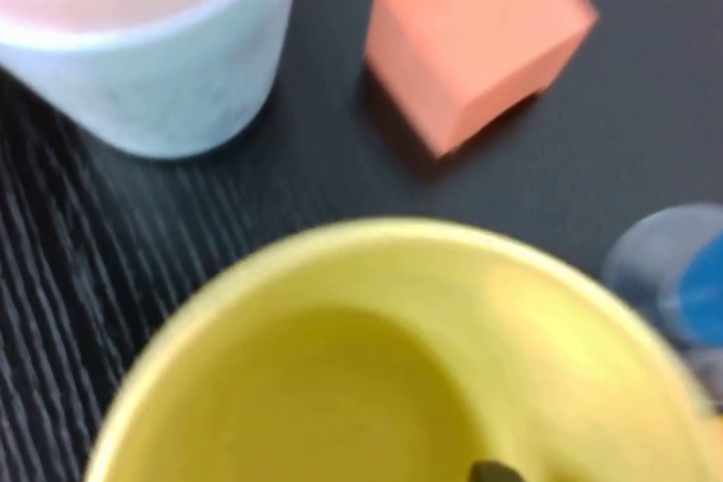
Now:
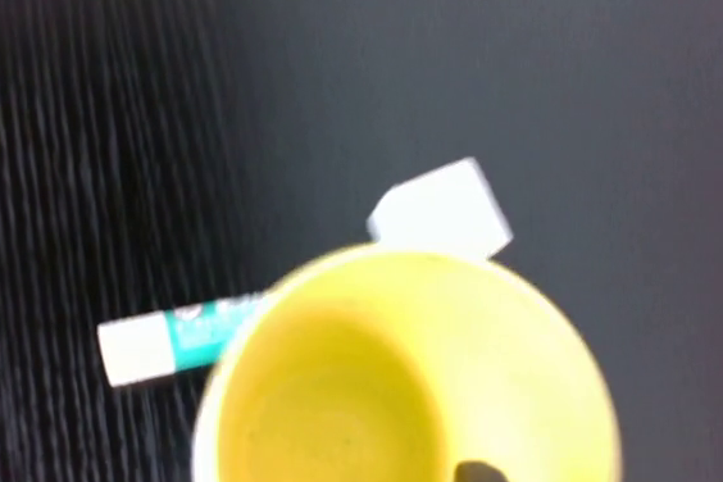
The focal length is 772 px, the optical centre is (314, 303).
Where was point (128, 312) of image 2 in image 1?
out of view
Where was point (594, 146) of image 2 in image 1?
out of view
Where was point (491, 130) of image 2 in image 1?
out of view
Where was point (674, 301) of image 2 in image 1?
out of view
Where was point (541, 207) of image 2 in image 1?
out of view
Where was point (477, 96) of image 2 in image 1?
out of view
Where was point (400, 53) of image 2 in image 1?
out of view
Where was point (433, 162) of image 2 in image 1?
out of view
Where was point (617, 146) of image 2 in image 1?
out of view
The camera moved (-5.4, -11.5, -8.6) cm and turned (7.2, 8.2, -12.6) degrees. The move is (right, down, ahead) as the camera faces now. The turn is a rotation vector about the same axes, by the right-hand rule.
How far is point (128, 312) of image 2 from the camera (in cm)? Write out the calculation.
In image 1: out of view, so can't triangulate
Depth by eye ~ 29.5 cm
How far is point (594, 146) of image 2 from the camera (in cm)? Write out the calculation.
In image 1: out of view, so can't triangulate
Depth by eye ~ 35.4 cm
